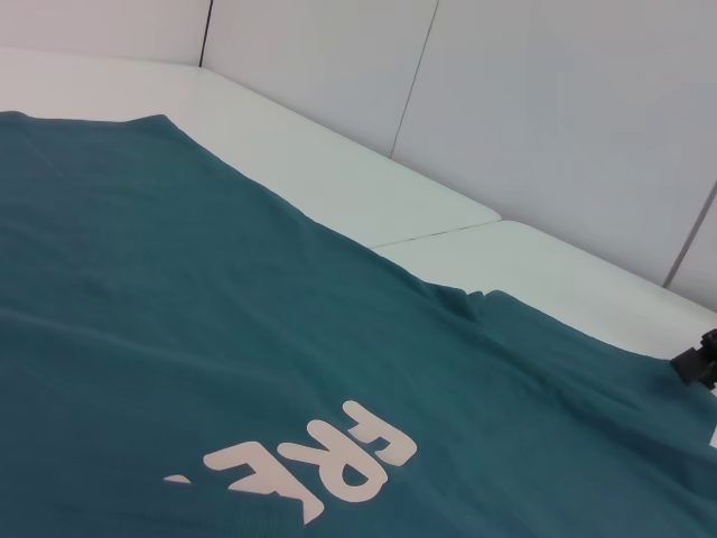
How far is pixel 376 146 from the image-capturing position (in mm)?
952

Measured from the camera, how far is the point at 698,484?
393 mm

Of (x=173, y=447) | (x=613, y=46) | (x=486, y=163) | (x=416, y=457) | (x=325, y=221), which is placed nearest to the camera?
(x=173, y=447)

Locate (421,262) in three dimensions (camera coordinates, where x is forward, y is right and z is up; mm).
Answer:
(608, 63, 10)

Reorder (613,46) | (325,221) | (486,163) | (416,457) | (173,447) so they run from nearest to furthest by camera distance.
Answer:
(173,447), (416,457), (325,221), (613,46), (486,163)

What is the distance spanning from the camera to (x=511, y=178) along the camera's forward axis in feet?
2.767

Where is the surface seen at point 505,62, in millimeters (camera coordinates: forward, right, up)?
(826, 185, 254)

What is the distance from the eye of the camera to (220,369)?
1.216 feet

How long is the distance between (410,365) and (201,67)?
0.825 metres

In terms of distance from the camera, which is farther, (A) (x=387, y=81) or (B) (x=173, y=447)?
(A) (x=387, y=81)

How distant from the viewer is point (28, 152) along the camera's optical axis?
22.48 inches

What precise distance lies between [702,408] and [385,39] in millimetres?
623

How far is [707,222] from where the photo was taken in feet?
2.387

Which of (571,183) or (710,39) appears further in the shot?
(571,183)

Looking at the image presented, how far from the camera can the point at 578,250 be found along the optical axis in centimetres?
78.1

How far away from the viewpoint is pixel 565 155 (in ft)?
2.627

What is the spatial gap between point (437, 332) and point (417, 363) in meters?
0.052

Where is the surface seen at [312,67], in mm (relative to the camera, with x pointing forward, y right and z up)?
(994, -57, 299)

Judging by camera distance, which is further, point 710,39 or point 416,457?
point 710,39

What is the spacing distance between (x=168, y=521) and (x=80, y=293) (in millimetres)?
182

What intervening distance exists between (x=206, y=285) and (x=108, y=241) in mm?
78

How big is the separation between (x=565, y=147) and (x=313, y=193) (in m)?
0.312

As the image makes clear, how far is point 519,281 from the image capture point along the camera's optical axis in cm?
63.4
